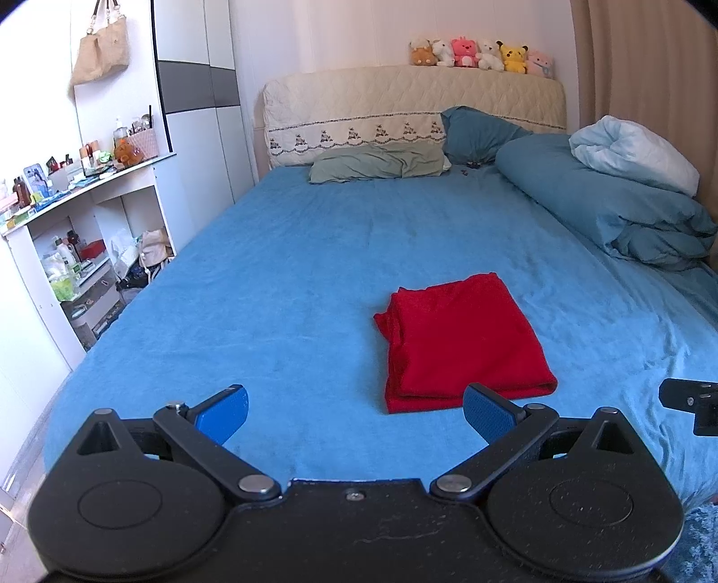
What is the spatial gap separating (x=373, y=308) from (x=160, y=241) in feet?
3.132

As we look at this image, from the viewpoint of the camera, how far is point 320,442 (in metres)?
0.354

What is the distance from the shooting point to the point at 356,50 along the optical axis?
1.425 meters

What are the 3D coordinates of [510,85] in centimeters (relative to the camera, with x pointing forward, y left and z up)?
(137.9, -84.7, 127.1)

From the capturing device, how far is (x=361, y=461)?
1.081ft

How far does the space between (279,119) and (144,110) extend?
34.48 inches

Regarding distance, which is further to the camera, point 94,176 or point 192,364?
point 94,176

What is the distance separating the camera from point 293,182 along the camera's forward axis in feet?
4.617

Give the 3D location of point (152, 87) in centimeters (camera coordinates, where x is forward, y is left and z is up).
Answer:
(83.8, 76.7, 84.3)

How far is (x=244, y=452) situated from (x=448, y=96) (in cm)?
184.9

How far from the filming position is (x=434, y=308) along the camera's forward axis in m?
0.532

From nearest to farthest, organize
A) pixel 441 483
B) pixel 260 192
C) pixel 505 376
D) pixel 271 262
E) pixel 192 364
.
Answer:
pixel 441 483 → pixel 505 376 → pixel 192 364 → pixel 271 262 → pixel 260 192

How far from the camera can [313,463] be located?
13.04 inches

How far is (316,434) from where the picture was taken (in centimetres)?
36.3

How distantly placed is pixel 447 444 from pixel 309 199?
1.062 m

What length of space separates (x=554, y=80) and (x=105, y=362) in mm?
2313

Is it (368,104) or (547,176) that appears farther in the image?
(368,104)

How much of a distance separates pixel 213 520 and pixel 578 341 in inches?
21.32

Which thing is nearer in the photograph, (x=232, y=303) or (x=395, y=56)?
(x=232, y=303)

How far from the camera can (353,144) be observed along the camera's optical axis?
1.628 m

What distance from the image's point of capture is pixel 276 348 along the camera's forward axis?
1.636 ft

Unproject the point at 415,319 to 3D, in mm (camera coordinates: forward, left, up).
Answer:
(509, -88, -8)

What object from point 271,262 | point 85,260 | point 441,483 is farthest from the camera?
point 85,260
